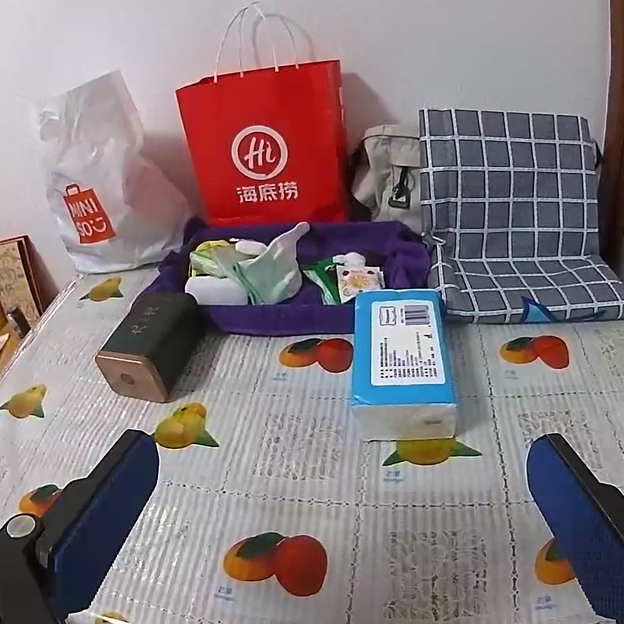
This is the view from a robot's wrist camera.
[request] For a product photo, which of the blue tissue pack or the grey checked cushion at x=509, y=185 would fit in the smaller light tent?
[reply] the blue tissue pack
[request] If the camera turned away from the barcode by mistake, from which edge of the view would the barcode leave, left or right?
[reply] right
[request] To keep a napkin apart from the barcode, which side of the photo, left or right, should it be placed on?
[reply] left
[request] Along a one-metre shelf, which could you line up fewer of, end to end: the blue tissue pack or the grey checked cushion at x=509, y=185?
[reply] the grey checked cushion
